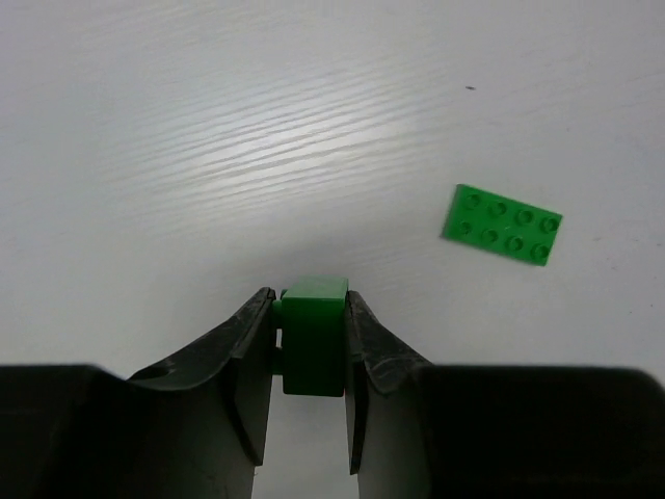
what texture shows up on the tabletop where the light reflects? Fine wood-grain-like ridges
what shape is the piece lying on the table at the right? It's a flat rectangle with rounded studs on top.
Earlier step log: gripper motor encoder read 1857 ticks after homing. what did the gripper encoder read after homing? 1857 ticks
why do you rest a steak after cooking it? Resting lets the juices settle so less runs out when you cut it.
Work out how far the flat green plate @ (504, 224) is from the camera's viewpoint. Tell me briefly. Somewhere near 22 centimeters.
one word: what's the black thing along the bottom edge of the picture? Gripper
